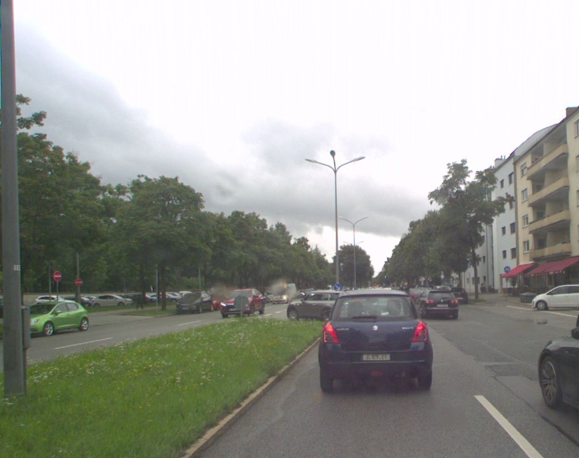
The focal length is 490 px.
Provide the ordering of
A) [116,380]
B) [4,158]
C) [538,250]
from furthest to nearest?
[538,250] → [116,380] → [4,158]

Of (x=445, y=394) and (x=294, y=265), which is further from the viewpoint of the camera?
(x=294, y=265)

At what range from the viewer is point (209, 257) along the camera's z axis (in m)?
44.0

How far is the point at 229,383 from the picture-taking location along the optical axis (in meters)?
6.31

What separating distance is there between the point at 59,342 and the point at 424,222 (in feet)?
179

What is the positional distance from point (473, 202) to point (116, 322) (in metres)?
27.9

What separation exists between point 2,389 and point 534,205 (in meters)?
48.5

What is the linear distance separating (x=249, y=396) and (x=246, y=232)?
5283cm

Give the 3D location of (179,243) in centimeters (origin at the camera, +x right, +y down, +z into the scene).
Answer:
(-817, 130, 3984)

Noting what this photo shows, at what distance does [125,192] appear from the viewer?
53180 millimetres

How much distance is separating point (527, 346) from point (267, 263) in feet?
181

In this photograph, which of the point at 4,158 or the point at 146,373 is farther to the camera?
the point at 146,373

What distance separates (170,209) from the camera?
41245 mm

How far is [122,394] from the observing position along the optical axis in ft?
21.1

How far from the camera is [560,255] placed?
1549 inches

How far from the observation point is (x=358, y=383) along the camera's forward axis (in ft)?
21.6

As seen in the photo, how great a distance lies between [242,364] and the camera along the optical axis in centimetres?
775

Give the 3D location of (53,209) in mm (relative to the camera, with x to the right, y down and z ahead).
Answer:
(-11963, -813, 28057)

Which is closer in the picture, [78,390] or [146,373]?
[78,390]

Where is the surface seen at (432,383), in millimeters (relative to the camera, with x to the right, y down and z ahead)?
(2054, 2180, 6556)

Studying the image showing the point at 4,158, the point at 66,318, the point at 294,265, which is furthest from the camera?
the point at 294,265

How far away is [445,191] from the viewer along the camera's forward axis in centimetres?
3905

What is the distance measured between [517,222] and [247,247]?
103ft
